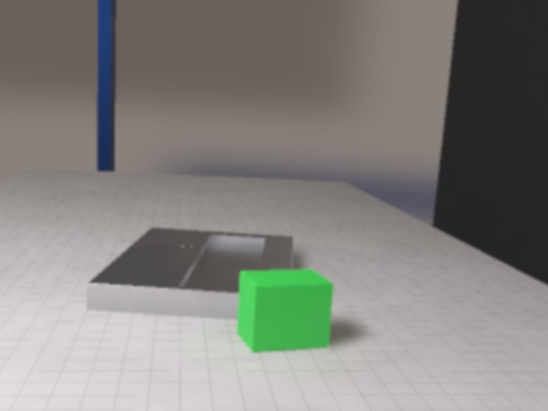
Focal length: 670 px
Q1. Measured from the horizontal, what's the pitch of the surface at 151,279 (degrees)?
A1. 1

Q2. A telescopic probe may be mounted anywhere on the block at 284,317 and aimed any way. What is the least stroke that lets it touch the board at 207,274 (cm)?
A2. 1.5

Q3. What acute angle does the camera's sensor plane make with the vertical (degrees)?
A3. 9

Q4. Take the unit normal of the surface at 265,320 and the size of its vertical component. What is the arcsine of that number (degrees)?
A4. 0

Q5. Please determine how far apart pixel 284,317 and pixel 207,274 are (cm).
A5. 13.6

